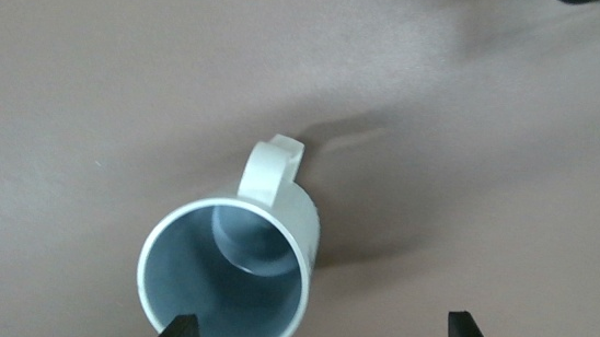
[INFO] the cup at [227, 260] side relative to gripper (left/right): Left
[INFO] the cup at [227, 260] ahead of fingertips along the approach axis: 13.3cm
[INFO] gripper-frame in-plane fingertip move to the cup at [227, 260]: Left by 7.7cm; down by 2.3cm
